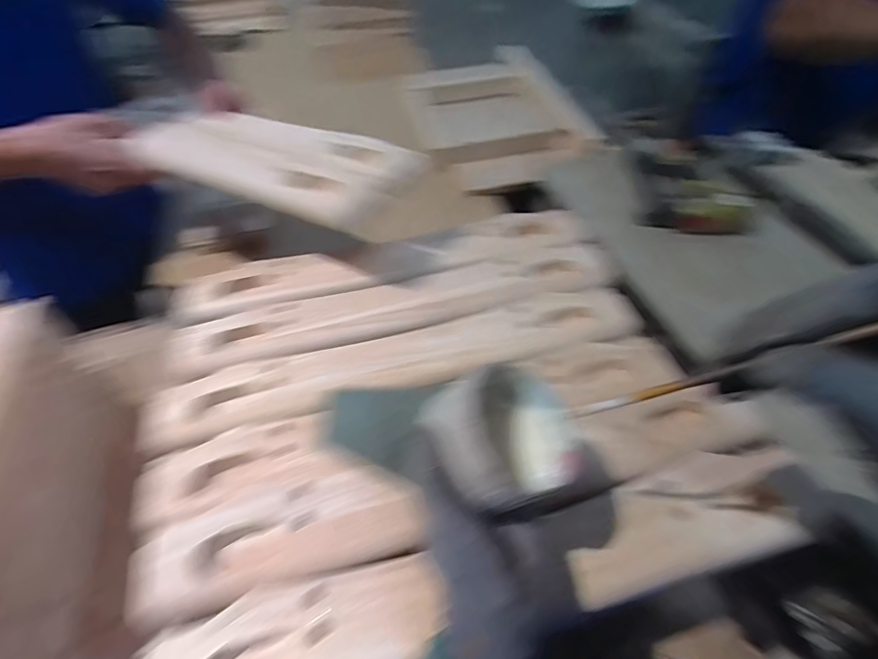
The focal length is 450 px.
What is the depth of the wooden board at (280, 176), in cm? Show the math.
Edge pixels: (129, 150), (403, 237)
Physical size ≈ 33.2 cm
Apparent size = √((403 − 129)² + (237 − 150)²) = 287 px
Depth = focal length × physical size / apparent size = 450 × 33.2 / 287 = 52.1 cm
